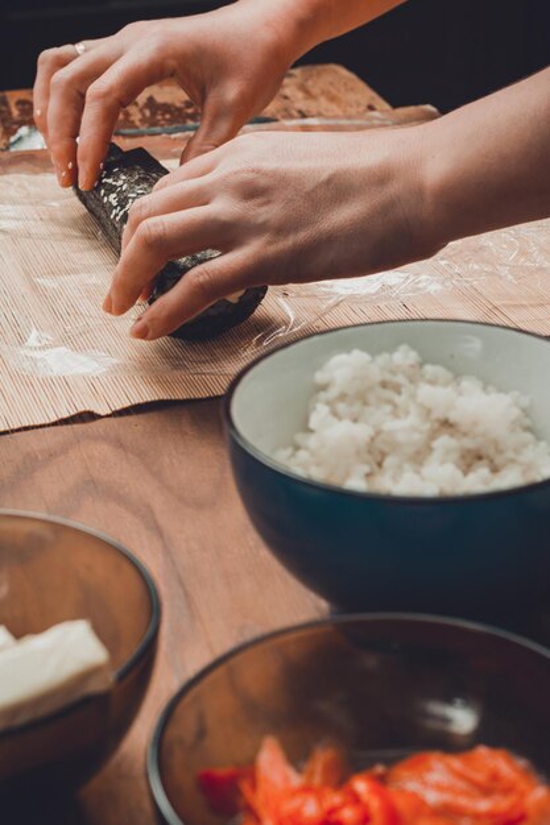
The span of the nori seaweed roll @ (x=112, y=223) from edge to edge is 5 cm.
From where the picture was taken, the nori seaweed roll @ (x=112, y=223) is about 96 cm away.
